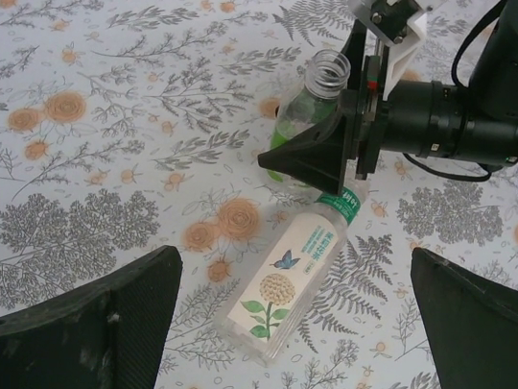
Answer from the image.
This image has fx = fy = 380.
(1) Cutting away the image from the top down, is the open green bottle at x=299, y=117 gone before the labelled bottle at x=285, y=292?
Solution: Yes.
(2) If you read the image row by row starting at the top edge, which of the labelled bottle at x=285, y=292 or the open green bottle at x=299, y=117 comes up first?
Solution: The open green bottle.
